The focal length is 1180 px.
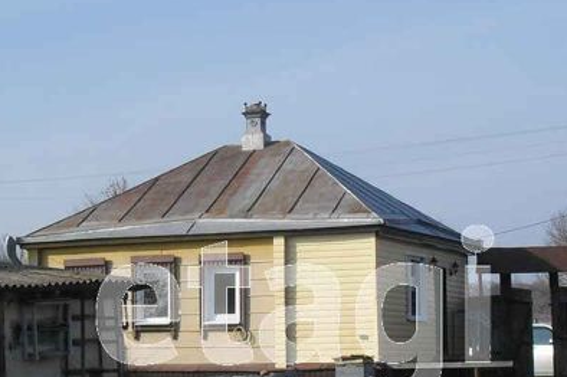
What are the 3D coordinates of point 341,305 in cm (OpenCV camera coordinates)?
(104, 210, 2101)

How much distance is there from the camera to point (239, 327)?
2165 centimetres

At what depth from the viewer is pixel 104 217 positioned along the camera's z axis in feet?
77.2

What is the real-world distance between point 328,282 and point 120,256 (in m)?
4.33

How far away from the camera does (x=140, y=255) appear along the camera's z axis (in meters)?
22.6

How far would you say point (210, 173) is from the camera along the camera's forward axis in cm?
2423

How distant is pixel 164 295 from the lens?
22.3 metres

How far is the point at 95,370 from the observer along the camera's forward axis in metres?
18.0

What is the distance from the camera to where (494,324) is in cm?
2287

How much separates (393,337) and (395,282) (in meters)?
0.99

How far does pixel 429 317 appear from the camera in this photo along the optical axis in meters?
22.3

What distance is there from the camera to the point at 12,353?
52.9 ft

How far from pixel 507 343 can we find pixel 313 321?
4.26m

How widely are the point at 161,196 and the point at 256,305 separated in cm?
350

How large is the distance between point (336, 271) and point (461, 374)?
3.54 meters

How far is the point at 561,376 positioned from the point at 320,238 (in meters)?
5.46

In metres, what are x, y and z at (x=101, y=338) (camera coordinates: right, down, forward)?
(-2.84, 2.35, 18.35)

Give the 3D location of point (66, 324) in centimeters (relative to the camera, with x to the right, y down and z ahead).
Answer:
(-321, 202, 1744)
